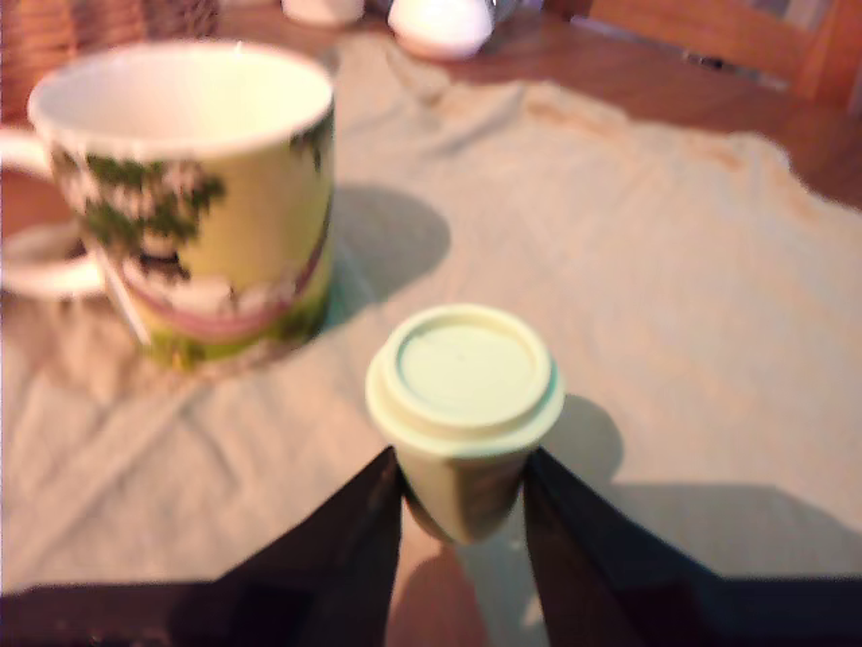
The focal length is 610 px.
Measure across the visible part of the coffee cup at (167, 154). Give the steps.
True size ≈ 10.5 cm
Edges: (167, 42), (167, 363)
Size in the image = 363 − 42 = 321 px
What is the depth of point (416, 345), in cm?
10.9
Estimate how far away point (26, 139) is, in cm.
16.7
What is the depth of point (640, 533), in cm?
8.8
